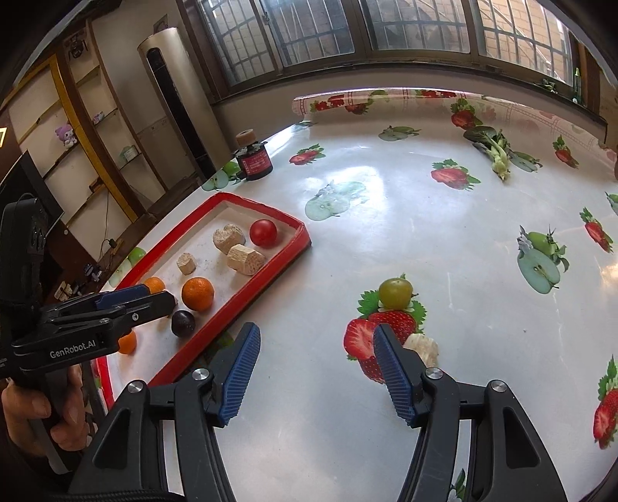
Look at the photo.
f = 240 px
1. which is nearer, the spot at pixel (454, 199) or the spot at pixel (287, 78)
The spot at pixel (454, 199)
2. distance from camera to the spot at pixel (249, 77)?
150.8 cm
3. distance from camera to the spot at pixel (462, 306)?
17.0 cm
4. Between the spot at pixel (174, 395) and the spot at pixel (440, 105), which is nearer the lens?
The spot at pixel (174, 395)
5. What depth would a depth sensor at the camera report for the spot at pixel (362, 440)?
12.8 cm
6. I want to know how far the spot at pixel (440, 105) is from the spot at pixel (249, 77).
189.2 cm
7. The spot at pixel (454, 199) to the spot at pixel (362, 440), how far?
27.5 cm
